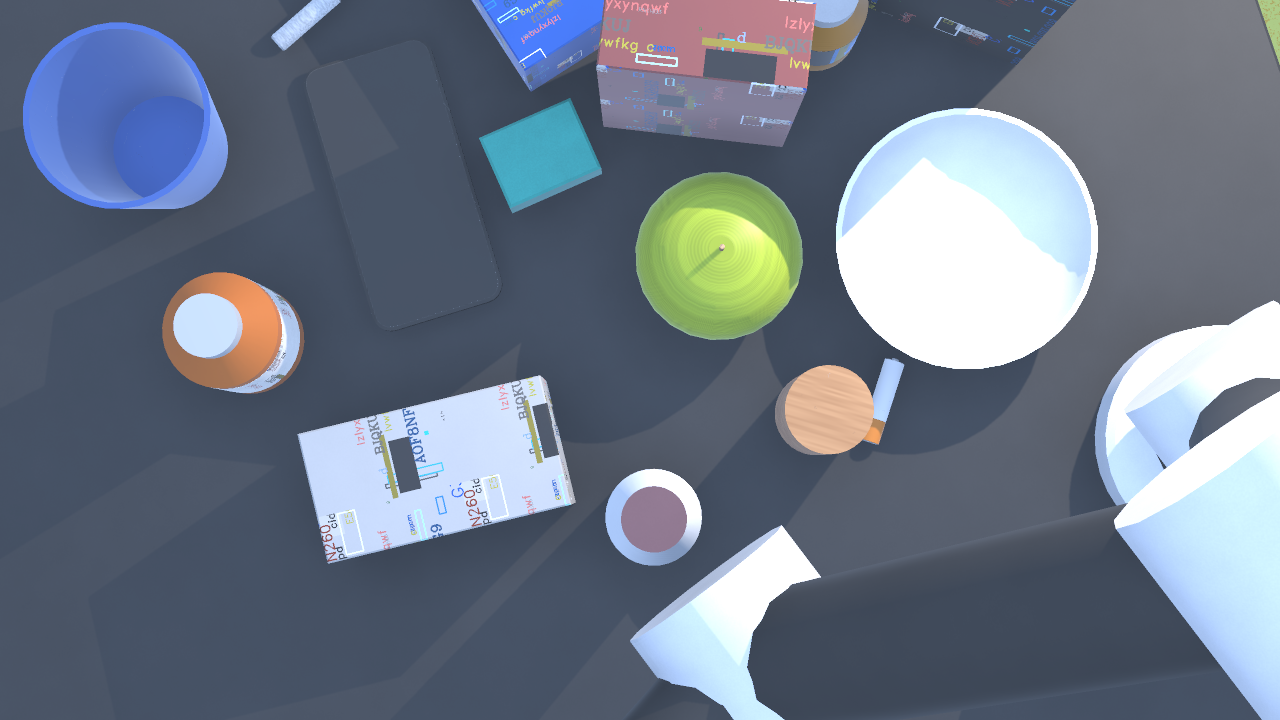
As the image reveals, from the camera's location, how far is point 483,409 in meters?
1.073

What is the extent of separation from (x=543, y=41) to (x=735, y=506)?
0.258 m

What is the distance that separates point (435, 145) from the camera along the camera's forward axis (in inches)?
45.11

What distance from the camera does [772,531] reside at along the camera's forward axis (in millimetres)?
1030

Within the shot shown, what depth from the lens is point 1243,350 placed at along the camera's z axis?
999 millimetres

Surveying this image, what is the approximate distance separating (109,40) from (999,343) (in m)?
0.465

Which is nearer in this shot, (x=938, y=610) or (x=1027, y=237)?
(x=938, y=610)

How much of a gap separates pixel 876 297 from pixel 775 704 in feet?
0.821

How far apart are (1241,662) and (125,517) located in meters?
0.614

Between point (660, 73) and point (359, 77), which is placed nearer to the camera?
point (660, 73)

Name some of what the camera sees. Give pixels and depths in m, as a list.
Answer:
- cup [124, 120]: 1.151 m
- box [705, 67]: 0.980 m

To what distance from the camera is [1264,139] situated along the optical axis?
115.4 cm

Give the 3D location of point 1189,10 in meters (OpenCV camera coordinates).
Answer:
(0.288, -0.183, 1.157)

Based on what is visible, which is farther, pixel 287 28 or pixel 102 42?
pixel 287 28

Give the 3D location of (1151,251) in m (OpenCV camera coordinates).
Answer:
(0.266, -0.057, 1.151)

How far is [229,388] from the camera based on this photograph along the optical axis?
1075mm

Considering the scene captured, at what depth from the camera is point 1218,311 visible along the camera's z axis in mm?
1149

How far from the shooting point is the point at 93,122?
111.9cm
